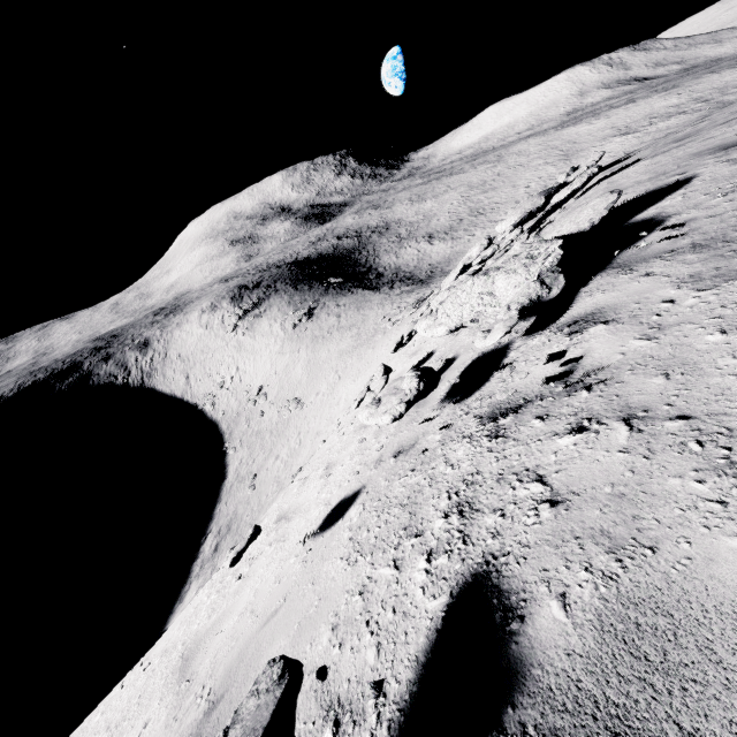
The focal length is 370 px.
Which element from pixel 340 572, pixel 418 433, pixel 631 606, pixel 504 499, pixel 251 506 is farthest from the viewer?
pixel 251 506

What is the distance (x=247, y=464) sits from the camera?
1645 inches

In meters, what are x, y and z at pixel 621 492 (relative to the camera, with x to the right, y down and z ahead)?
(1.10, 0.54, 1.60)

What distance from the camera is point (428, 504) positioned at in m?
2.73

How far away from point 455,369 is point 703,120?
11.7 metres

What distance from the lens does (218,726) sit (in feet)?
8.10

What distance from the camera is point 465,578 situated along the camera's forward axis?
185cm

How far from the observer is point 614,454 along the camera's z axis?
1.79 m

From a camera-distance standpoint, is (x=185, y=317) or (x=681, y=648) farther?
(x=185, y=317)

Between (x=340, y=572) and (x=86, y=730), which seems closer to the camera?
(x=340, y=572)

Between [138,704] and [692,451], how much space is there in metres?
5.65

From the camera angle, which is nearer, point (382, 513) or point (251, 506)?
point (382, 513)

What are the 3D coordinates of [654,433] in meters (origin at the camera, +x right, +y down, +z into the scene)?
(1.38, 0.31, 1.78)

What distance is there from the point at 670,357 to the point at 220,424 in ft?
186

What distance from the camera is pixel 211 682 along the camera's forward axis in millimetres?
3102

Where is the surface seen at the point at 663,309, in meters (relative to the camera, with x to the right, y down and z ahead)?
(2.14, -0.43, 2.67)

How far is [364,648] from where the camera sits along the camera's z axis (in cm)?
200

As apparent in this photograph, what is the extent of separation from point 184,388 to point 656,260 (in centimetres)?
6644

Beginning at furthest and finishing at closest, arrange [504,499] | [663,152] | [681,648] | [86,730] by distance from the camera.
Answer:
[663,152]
[86,730]
[504,499]
[681,648]

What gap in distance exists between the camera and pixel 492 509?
2123 mm

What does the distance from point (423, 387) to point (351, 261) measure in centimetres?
7473

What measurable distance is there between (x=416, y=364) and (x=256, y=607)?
18.0ft

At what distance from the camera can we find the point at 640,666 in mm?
1091
